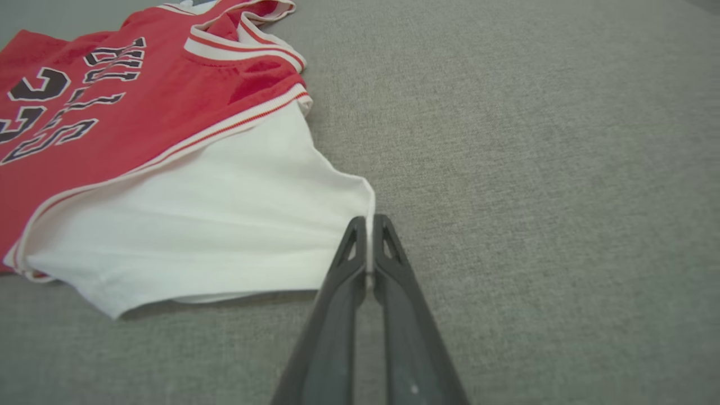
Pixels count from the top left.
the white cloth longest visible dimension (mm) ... 126
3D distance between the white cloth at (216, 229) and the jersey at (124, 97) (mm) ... 144
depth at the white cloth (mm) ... 121
